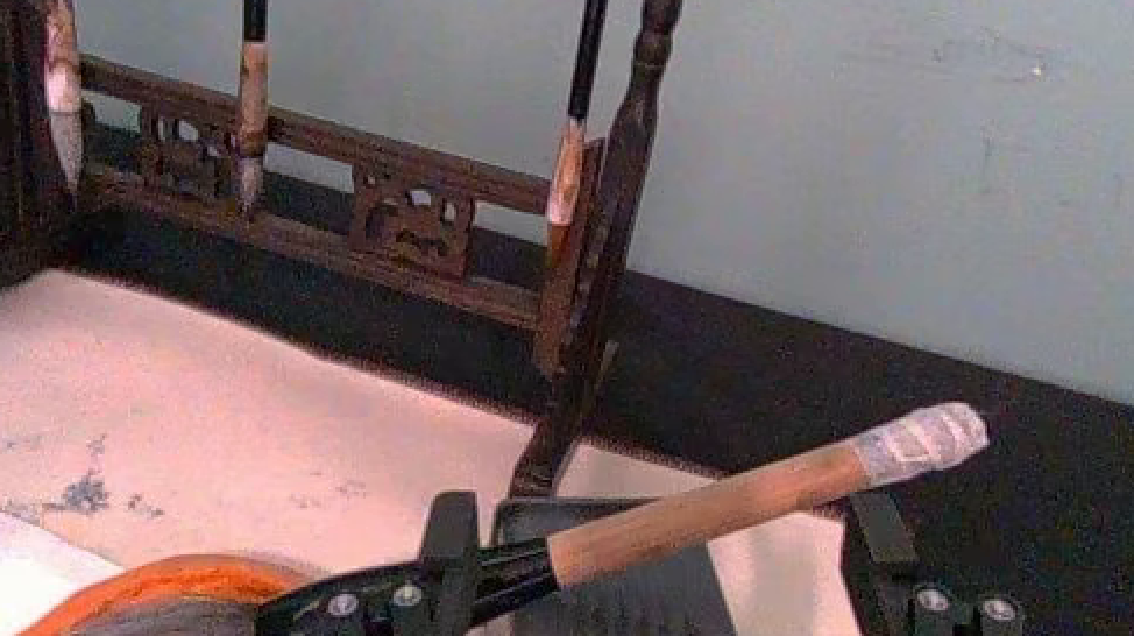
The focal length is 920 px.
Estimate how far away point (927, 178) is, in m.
0.459
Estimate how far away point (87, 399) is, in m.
0.343
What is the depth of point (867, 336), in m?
0.490
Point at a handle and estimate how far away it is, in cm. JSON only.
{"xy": [934, 439], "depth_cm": 23.0}
